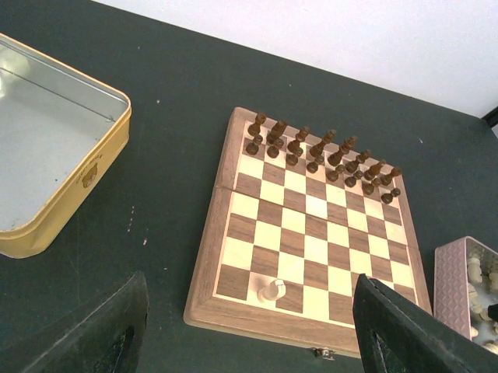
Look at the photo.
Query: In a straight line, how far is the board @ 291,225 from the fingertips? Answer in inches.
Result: 10.4 inches
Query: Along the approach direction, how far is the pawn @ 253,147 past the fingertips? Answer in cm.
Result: 29.8 centimetres
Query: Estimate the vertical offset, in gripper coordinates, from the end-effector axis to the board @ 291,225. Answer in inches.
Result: down: 4.8 inches
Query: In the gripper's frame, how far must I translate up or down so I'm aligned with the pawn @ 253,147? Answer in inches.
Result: down: 1.9 inches
